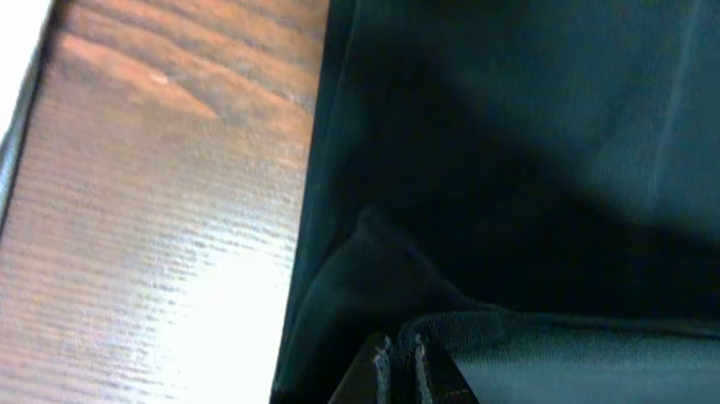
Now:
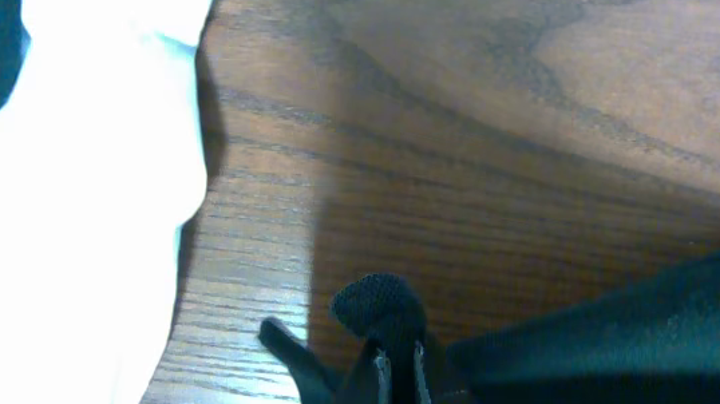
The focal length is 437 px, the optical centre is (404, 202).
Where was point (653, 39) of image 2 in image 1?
out of view
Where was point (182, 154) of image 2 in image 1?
out of view
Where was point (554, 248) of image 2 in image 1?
out of view
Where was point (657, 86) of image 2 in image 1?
out of view
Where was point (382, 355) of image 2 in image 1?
on the gripper
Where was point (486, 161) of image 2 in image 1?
out of view
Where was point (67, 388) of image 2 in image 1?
out of view
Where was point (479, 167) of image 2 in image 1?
out of view
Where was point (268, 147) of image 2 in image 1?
out of view
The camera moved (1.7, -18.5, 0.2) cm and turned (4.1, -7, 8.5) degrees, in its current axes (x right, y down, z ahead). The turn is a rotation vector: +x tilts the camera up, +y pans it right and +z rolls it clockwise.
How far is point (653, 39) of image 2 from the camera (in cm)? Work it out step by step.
In image 1: out of view, so can't triangulate
Estimated depth: about 17.9 cm
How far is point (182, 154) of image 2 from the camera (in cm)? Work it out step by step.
In image 1: out of view, so can't triangulate
Estimated depth: about 15.0 cm
